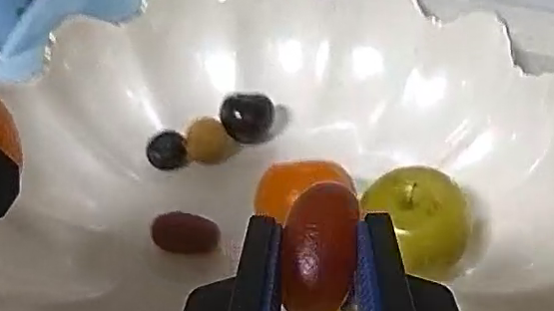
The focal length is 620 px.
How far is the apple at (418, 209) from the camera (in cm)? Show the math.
Actual size ≈ 4.6 cm
Opposite edges: (390, 171), (458, 262)
Apparent size = sqrt((458 - 390)^2 + (262 - 171)^2) = 114 px
Distance from the camera = focal length * actual size / apparent size = 620 * 4.6 / 114 = 25.0 cm
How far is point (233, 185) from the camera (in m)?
0.302
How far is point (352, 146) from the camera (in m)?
0.320
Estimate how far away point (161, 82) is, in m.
0.333
